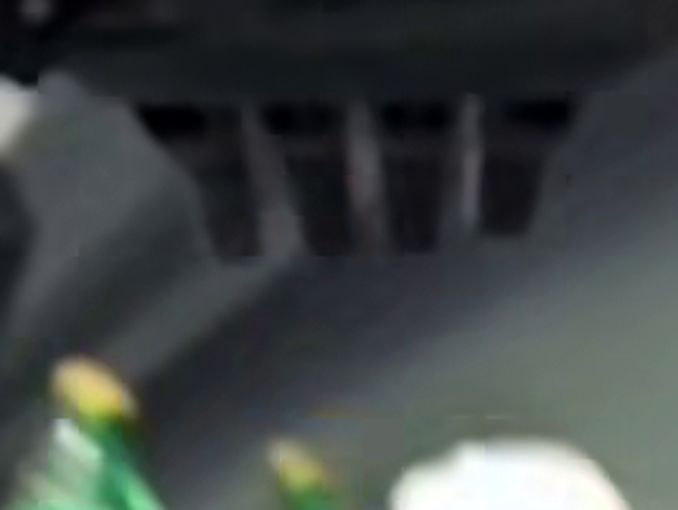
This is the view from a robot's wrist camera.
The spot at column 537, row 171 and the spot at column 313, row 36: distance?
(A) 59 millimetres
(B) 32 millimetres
A
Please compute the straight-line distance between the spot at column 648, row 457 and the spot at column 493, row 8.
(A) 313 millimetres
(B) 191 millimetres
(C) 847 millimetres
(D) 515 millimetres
A
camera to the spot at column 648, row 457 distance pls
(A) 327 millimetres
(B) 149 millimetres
A
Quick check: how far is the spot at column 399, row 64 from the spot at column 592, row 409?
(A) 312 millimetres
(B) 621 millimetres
A
